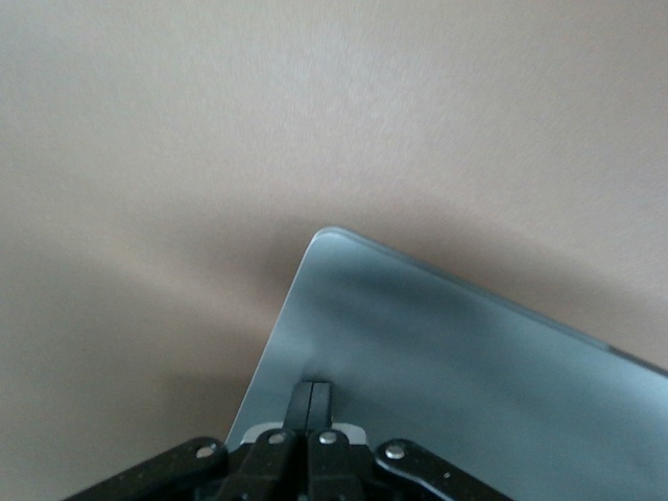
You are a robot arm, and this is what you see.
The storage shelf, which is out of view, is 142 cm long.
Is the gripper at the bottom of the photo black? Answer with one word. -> Yes
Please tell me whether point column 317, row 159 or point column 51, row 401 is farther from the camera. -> point column 51, row 401
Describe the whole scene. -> A flat, grey-blue panel with a rounded corner extends in from the lower right, in front of or resting on a plain beige surface. A black gripper with visible screws reaches up from the bottom edge, with its tips at the panel. Soft shadows fall on the surface around the panel.
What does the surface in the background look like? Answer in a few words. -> A plain, smooth beige surface
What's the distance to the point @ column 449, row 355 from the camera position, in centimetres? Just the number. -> 16.6
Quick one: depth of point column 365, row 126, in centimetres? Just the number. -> 15.7
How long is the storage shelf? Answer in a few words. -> 142 cm
